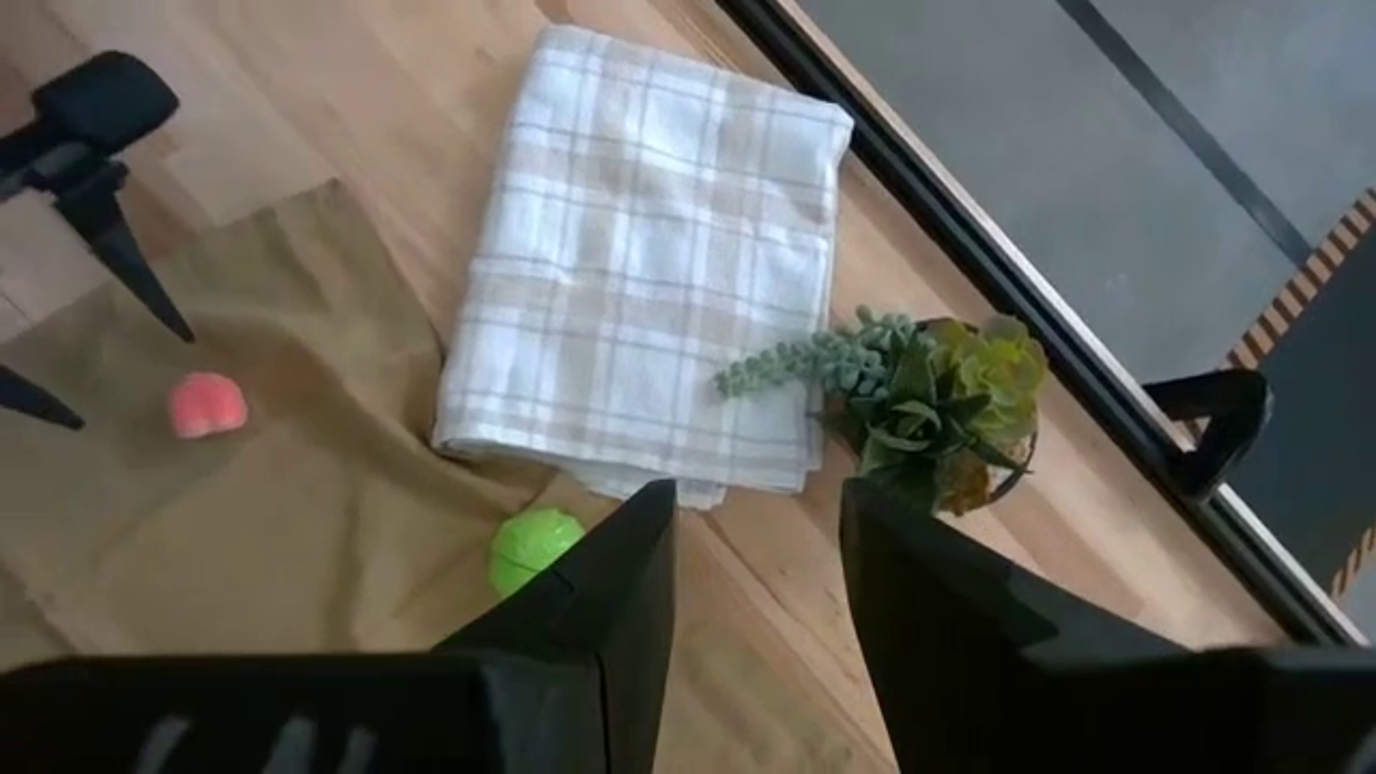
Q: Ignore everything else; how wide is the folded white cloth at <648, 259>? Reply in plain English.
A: To fit around the folded white cloth at <648, 259>, the fingers should spread 8 in.
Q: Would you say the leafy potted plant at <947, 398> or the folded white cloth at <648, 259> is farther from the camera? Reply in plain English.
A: Of the two, the leafy potted plant at <947, 398> and the folded white cloth at <648, 259>, the farther is the folded white cloth.
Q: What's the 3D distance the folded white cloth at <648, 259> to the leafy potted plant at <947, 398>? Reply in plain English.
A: Straight-line distance, the folded white cloth at <648, 259> to the leafy potted plant at <947, 398>: 7 in.
